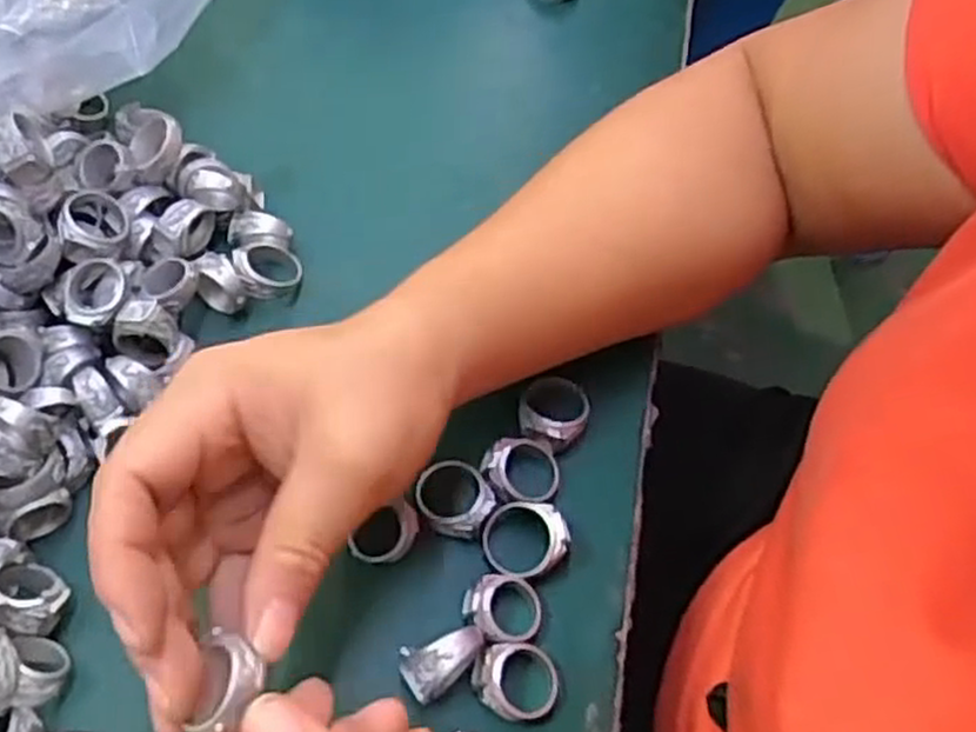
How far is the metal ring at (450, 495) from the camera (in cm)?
32.5
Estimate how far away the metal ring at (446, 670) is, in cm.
29.1
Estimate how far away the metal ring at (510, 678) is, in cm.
29.2
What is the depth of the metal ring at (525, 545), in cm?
31.7
